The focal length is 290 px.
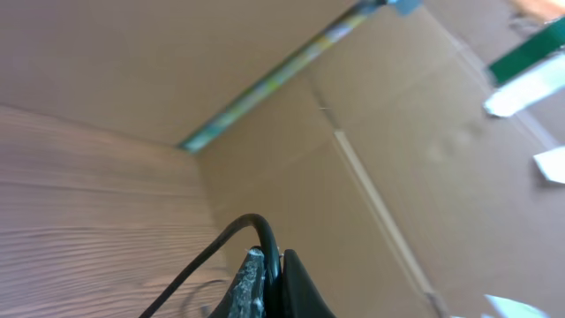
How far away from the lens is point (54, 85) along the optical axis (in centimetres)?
54.3

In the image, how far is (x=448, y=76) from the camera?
558 mm

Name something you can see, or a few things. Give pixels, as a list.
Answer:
- black cable (221, 243)

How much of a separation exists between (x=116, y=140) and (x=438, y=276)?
0.75m

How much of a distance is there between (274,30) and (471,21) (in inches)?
15.64

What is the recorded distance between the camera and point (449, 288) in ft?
1.61

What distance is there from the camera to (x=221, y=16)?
56.3 cm

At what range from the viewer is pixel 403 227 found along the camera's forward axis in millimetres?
549

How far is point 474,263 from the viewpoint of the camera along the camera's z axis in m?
0.48

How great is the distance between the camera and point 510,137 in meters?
0.49

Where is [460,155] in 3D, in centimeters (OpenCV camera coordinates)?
(33.1, -0.4, 52.2)

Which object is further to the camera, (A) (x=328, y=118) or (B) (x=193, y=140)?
(B) (x=193, y=140)

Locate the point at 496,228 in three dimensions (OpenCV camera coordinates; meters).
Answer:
(0.362, 0.119, 0.474)

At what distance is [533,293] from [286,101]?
0.61 m

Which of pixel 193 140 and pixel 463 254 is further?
pixel 193 140

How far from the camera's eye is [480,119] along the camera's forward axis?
20.32 inches

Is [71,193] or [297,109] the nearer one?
[71,193]

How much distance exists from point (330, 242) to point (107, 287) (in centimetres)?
43.5
